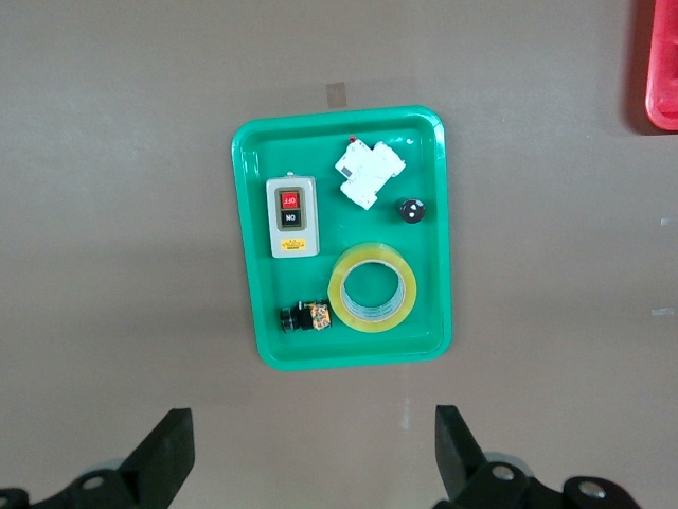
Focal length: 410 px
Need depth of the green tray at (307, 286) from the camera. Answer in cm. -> 56.7
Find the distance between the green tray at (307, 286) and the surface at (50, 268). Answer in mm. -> 360
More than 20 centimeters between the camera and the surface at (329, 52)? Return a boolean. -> true
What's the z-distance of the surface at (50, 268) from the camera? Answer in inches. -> 22.3
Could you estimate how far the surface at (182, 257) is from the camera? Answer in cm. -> 56.1
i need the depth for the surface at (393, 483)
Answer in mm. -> 629
